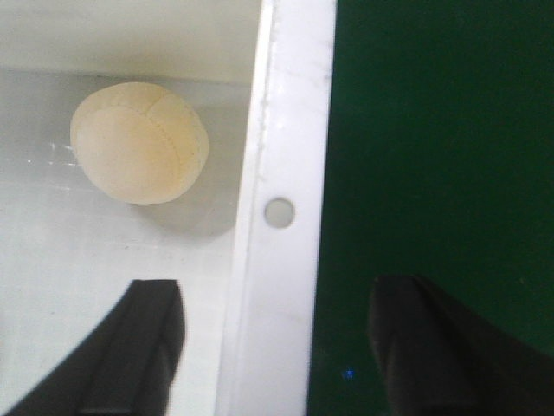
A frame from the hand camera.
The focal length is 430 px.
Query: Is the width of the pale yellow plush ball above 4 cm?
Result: yes
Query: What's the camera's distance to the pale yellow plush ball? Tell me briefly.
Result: 24.3 cm, roughly.
